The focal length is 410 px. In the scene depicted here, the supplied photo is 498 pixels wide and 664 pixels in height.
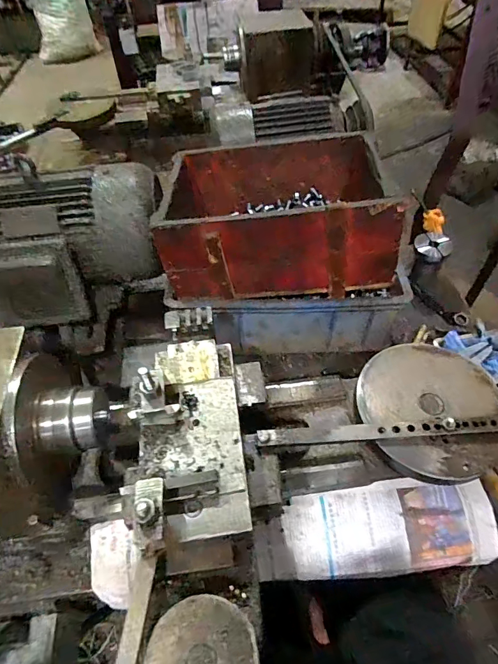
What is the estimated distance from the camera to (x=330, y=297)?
65.6 centimetres

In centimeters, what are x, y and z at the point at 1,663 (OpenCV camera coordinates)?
(-32.7, 43.7, 53.8)

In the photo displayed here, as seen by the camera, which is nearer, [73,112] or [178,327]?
[178,327]

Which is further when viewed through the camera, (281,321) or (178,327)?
(281,321)

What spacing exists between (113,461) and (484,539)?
0.510 meters

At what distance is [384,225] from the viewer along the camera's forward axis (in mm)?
558

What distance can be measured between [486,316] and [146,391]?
182.2 centimetres

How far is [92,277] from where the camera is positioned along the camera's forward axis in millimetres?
634

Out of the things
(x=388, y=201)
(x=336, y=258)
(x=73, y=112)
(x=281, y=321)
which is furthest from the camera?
(x=73, y=112)

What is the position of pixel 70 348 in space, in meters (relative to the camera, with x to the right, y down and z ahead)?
(-0.309, 0.029, 0.704)

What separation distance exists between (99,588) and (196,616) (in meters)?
0.237

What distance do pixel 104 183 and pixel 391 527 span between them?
642mm

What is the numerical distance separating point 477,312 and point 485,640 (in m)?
1.266

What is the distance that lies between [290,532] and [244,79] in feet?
3.700

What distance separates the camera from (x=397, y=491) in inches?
22.15

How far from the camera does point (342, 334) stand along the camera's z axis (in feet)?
2.381

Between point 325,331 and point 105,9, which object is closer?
point 325,331

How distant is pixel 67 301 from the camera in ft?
1.969

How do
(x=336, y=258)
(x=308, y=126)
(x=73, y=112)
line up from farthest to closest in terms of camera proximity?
(x=73, y=112) → (x=308, y=126) → (x=336, y=258)

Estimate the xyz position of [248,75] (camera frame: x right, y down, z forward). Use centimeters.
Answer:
(-0.1, -69.1, 109.5)

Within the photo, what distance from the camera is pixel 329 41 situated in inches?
41.90

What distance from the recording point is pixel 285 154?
0.734 m

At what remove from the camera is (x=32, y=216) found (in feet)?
2.009
